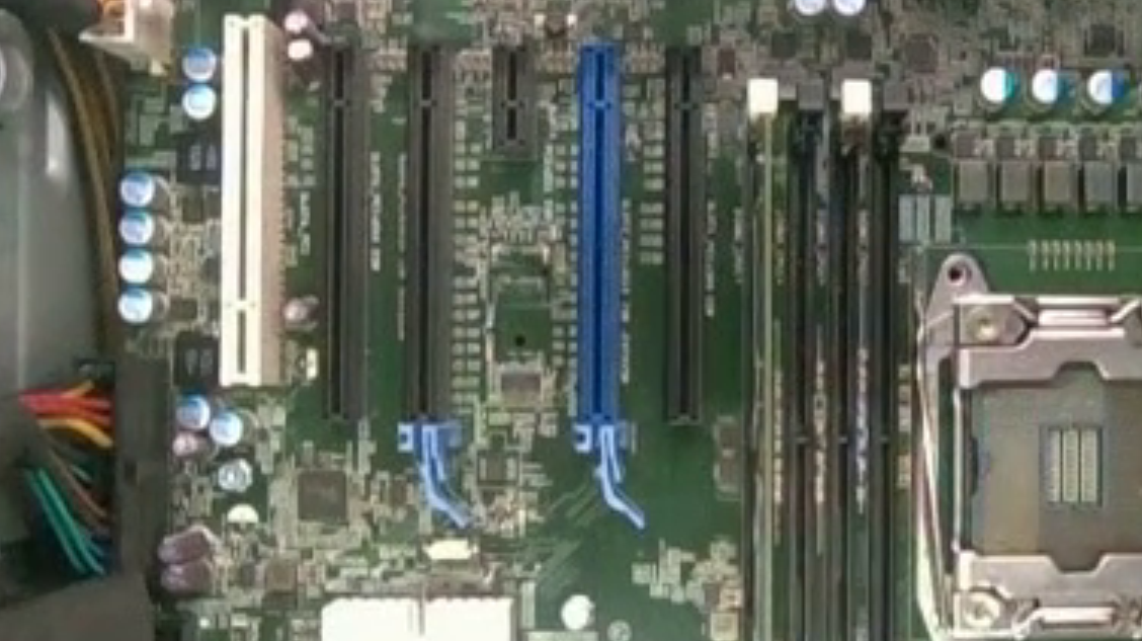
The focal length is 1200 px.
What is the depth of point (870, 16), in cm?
29.4
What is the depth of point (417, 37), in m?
0.291
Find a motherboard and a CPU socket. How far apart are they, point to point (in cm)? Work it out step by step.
Motherboard: pixel (812, 317), depth: about 29.2 cm
CPU socket: pixel (1073, 478), depth: about 29.3 cm
Offset in the image plane: about 7.5 cm
Depth offset = 29.3 - 29.2 = 0.1 cm
Distance = sqrt(offset in the image plane^2 + depth offset^2) = sqrt(7.5^2 + 0.1^2) = 7.5 cm
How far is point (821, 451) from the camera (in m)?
0.291
